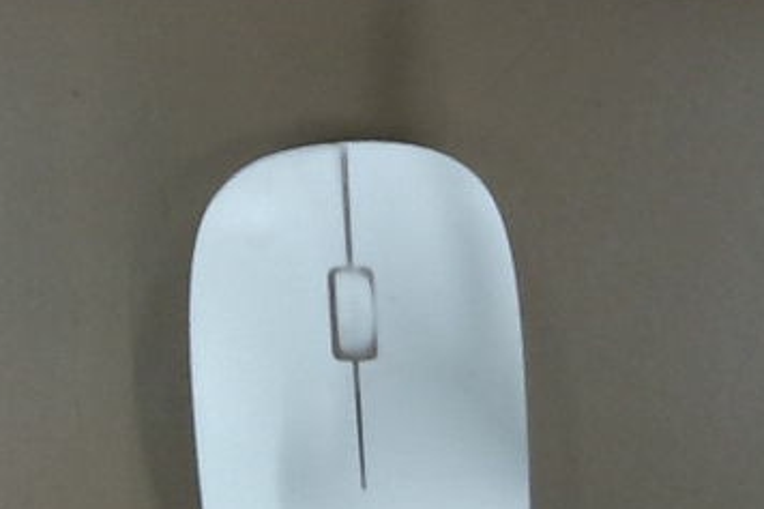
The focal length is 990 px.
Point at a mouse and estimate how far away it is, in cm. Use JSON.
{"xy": [359, 342], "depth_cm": 16.9}
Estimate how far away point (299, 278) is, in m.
0.169
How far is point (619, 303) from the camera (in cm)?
18.8
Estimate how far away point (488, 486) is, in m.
0.175
